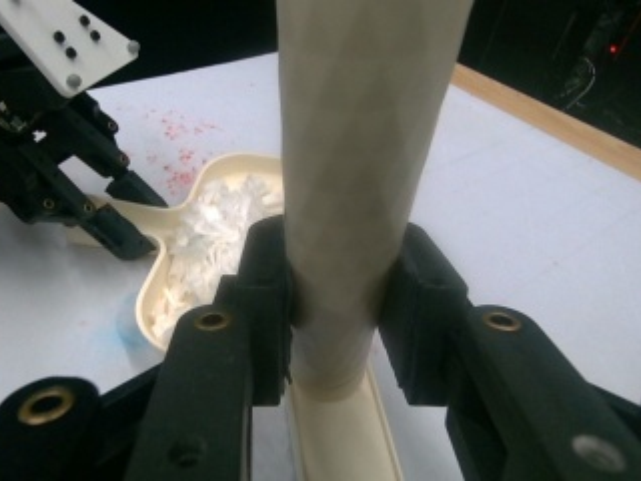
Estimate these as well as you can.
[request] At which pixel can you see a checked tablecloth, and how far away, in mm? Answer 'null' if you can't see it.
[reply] null
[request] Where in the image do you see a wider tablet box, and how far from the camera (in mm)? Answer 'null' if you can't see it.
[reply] null
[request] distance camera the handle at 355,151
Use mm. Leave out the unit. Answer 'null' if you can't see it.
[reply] 67
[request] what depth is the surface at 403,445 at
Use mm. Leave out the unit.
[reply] 203
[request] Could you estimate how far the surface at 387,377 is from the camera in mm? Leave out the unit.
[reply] 227
